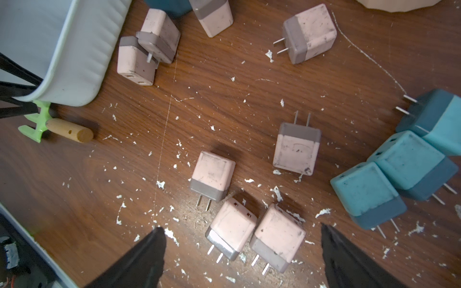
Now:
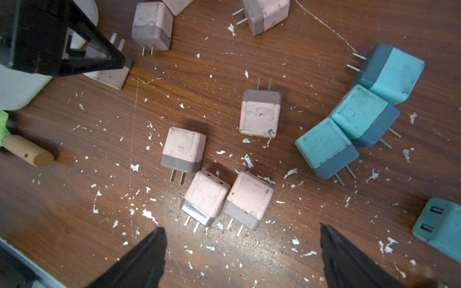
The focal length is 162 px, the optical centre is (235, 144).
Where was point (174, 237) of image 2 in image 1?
[194, 261]
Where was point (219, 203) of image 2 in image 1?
[246, 237]
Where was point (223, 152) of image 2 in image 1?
[252, 180]
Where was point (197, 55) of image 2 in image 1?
[232, 79]
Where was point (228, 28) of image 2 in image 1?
[266, 54]
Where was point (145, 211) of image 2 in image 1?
[167, 230]
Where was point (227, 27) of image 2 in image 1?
[265, 52]
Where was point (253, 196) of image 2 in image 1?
[284, 236]
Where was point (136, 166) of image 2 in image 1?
[162, 183]
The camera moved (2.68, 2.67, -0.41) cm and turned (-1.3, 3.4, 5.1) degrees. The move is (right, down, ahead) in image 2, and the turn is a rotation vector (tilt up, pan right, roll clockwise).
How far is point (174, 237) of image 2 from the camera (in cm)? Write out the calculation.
Match in image 1: (194, 261)
Lens distortion: small, but non-square pixels can throw off triangulation
Depth ≈ 20.7 cm
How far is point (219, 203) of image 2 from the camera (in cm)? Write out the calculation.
Match in image 1: (246, 237)
Lens distortion: small, but non-square pixels can throw off triangulation
Depth ≈ 17.4 cm
